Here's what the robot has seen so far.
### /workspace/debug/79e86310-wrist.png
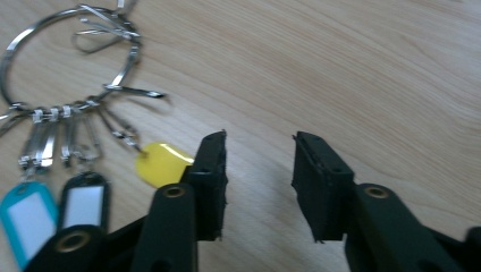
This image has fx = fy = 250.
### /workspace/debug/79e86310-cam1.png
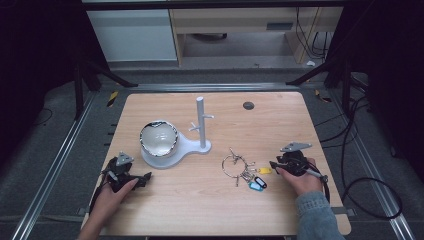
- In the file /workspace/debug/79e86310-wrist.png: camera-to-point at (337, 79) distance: 15.1 cm
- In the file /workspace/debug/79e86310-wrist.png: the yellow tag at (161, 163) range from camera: 12.6 cm
